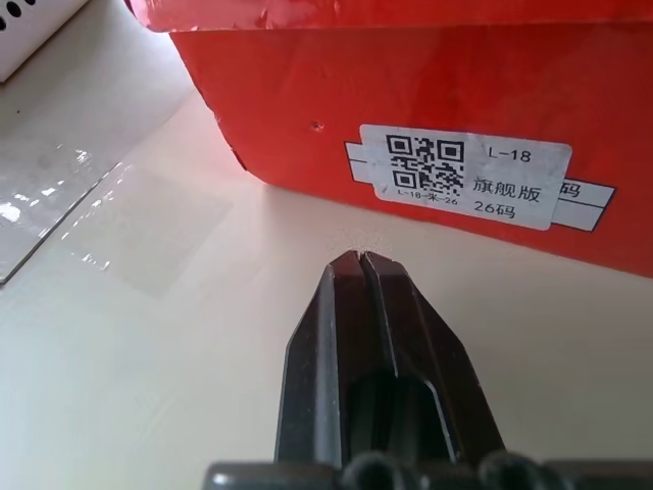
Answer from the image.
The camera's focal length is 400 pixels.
<question>depth from camera for the spot at pixel (399, 345)
Give it in millimeters.</question>
<answer>65 mm</answer>
<question>distance from camera to the spot at pixel (403, 292)? Give it in millimeters.</question>
<answer>82 mm</answer>
<question>What's the z-distance of the spot at pixel (452, 96) from the camera? Give it in millimeters.</question>
<answer>80 mm</answer>
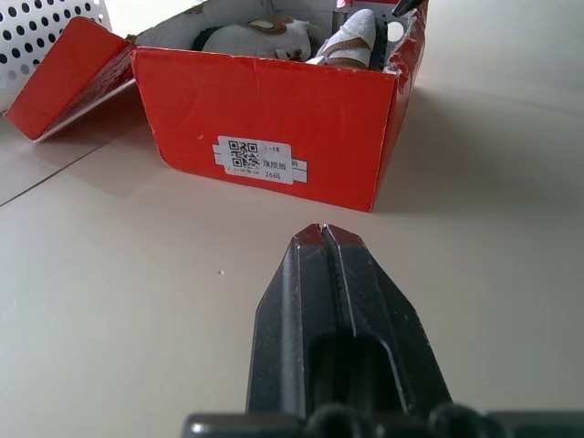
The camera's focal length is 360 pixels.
<question>depth from camera for the spot at pixel (367, 99)
Give it in millimeters.</question>
<answer>168 mm</answer>
<question>distance from camera to the spot at pixel (172, 59)? Give it in millimeters.</question>
<answer>188 mm</answer>
<question>What's the z-distance of the spot at pixel (102, 240) from the camera? Give it in millimeters.</question>
<answer>195 mm</answer>
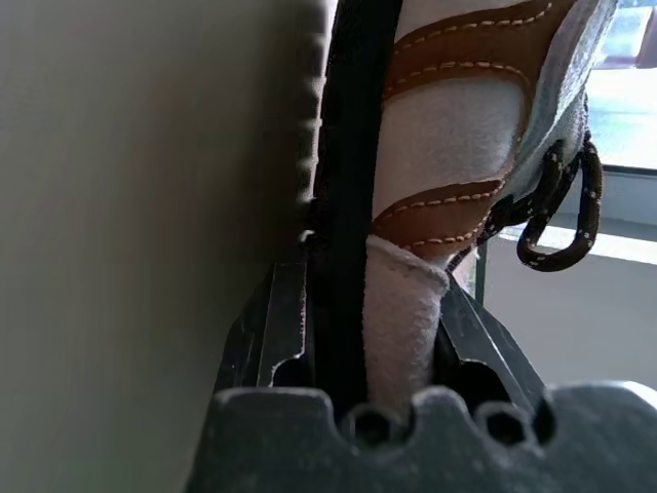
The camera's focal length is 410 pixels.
<question>depth from camera for the spot at pixel (419, 268)
Give it in millimeters.</question>
<answer>64 mm</answer>
<question>distance from camera to the spot at pixel (375, 251)? Give it in millimeters.</question>
<answer>66 mm</answer>
<question>What's the z-distance of the spot at pixel (391, 115) from the camera? Give it in millimeters.</question>
<answer>66 mm</answer>
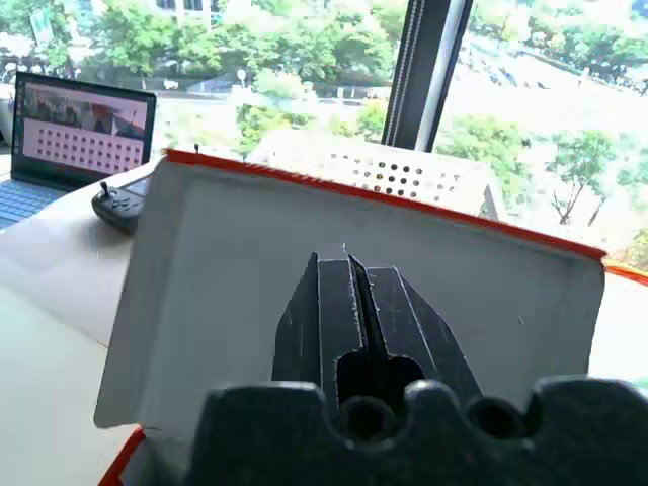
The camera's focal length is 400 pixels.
<question>depth from camera for the spot at pixel (185, 378)
Give it in millimeters.</question>
<answer>232 mm</answer>
<question>distance from camera to the spot at pixel (509, 297)? Give it in millimeters.</question>
<answer>202 mm</answer>
<question>What's the z-distance of the spot at pixel (338, 301) from the camera? Give it in millimeters.</question>
<answer>75 mm</answer>
